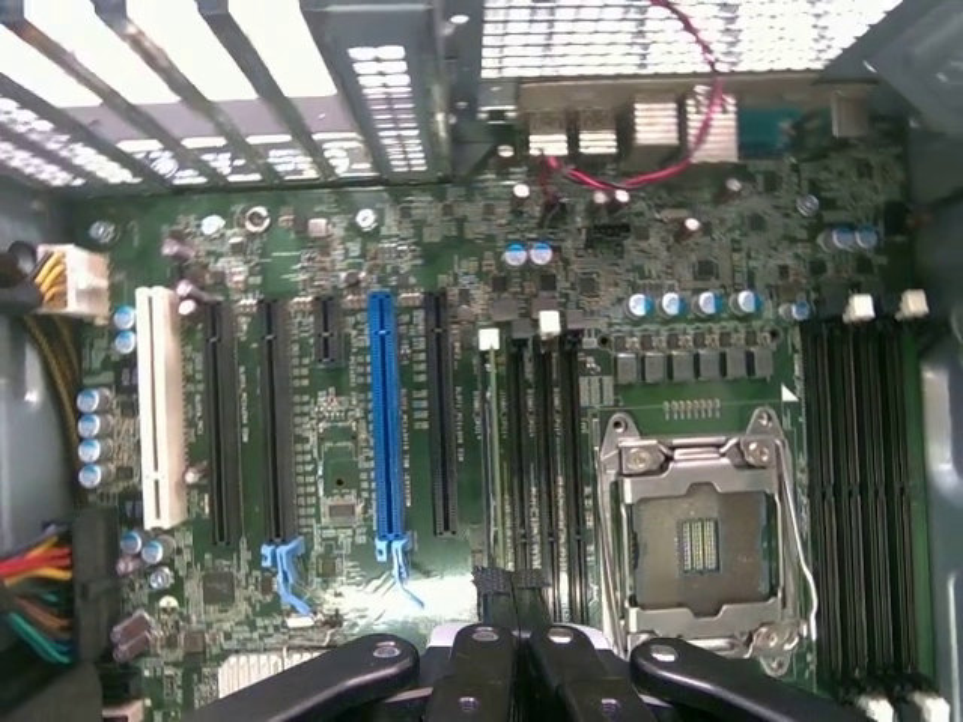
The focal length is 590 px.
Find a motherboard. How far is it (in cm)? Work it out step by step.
Location: (366, 397)
Endpoints: (93, 441), (912, 401)
Size in the image = sqrt((912 - 93)^2 + (441 - 401)^2) = 820 px
Actual size: about 31.2 cm
Distance = focal length * actual size / size in the image = 590 * 31.2 / 820 = 22.4 cm
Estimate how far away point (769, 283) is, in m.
0.23
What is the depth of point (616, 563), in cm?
22.4
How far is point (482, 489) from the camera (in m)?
0.23
